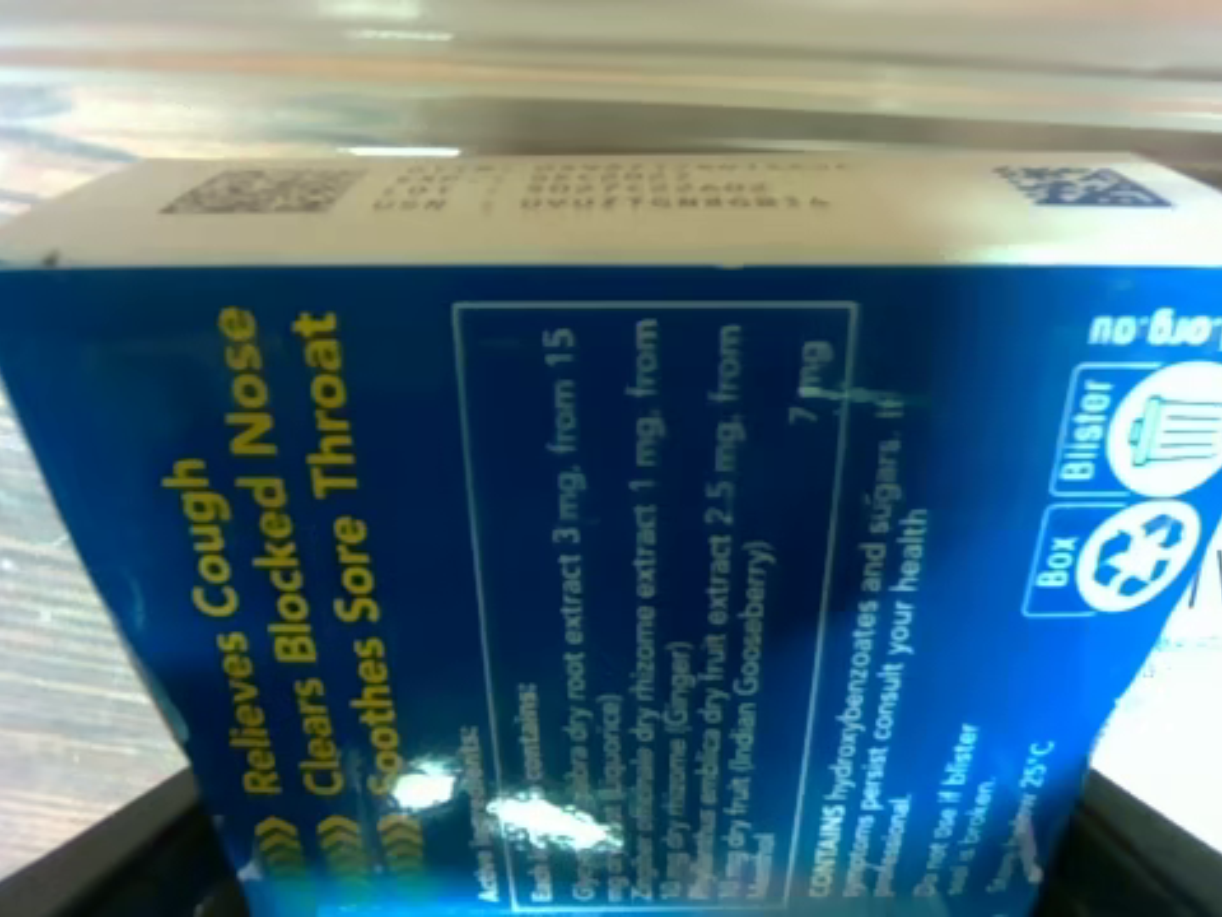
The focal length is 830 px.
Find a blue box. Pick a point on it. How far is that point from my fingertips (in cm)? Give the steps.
Where the fingertips would meet: at (632, 758), depth ≈ 9.5 cm
Blue box: at (645, 487), depth ≈ 5.4 cm
Forward = object depth - fingertip depth = 5.4 - 9.5 = -4.1 cm
Right of the fingertips ≈ 0.1 cm
Down from the fingertips ≈ -3.3 cm
Total distance = √(forward² + right² + down²) = √((-4.1)² + 0.1² + (-3.3)²) = 5.3 cm
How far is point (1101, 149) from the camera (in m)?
0.121
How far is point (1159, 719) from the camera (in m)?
0.156
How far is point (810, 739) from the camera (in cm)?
6.3
